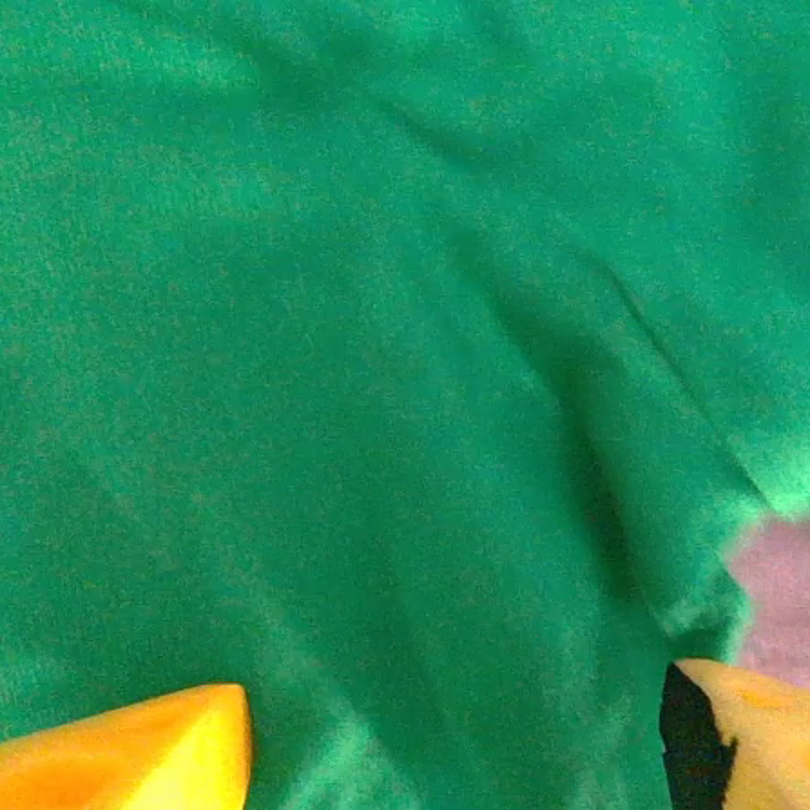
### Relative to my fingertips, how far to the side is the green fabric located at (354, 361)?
0.013m to the left

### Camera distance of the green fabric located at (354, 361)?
0.093m

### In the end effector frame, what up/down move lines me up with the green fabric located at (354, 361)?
0.040m up

